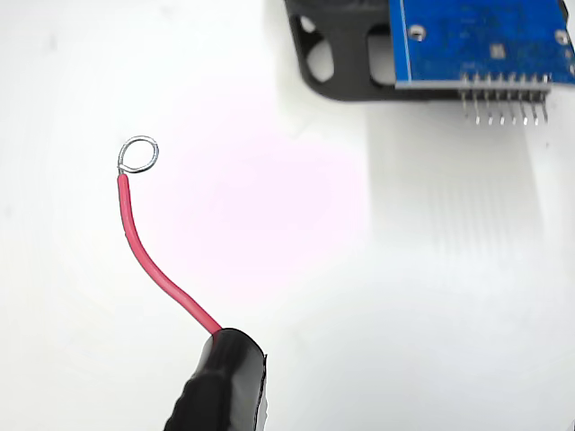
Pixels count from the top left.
(1) What is the direct line distance between point (400,368) and point (226,56) in metres?
Solution: approximately 0.223 meters
(2) Locate the blue circuit board with one point.
Solution: (486,39)
